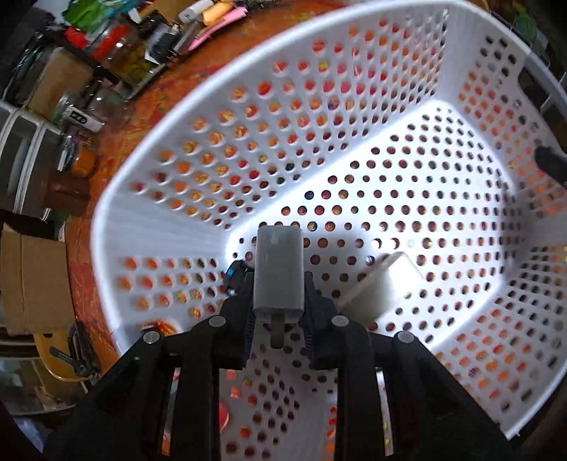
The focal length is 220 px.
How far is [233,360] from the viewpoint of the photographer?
0.200 ft

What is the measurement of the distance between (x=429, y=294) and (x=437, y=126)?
150 mm

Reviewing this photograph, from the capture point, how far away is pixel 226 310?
84 millimetres

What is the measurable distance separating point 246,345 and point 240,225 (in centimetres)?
12.4

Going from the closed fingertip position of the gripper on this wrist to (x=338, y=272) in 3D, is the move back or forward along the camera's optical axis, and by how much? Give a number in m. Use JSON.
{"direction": "forward", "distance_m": 0.029}

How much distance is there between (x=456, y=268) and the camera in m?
0.129

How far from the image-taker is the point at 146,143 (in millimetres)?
85

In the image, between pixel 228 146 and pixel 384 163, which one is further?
pixel 384 163

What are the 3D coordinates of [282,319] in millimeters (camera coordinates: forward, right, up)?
(89, 2, -42)

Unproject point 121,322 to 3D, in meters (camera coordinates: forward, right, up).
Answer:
(0.076, -0.075, -0.048)

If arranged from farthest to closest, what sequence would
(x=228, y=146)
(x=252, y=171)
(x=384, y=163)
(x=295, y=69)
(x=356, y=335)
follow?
(x=384, y=163) → (x=252, y=171) → (x=228, y=146) → (x=295, y=69) → (x=356, y=335)

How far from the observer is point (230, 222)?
0.175 m

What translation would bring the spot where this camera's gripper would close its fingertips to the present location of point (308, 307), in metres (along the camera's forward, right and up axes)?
(-0.043, 0.013, -0.001)

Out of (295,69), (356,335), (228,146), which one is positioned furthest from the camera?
(228,146)

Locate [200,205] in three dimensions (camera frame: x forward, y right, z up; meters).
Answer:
(0.137, -0.051, 0.012)

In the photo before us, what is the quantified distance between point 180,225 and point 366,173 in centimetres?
14.7

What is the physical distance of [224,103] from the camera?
3.39 inches

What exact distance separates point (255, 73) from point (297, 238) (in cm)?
7.8

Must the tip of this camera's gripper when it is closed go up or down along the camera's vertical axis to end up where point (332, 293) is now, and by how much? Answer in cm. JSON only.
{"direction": "down", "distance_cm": 2.1}

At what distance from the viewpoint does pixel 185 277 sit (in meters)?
0.140

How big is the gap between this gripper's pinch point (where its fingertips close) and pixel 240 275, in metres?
0.047

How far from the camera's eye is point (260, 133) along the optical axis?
0.377 ft

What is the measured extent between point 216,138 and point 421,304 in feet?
0.591

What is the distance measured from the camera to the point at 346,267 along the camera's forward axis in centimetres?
15.8

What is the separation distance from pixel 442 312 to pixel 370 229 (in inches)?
3.78

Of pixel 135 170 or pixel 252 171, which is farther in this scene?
pixel 252 171

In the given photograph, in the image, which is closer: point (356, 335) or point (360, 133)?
point (356, 335)
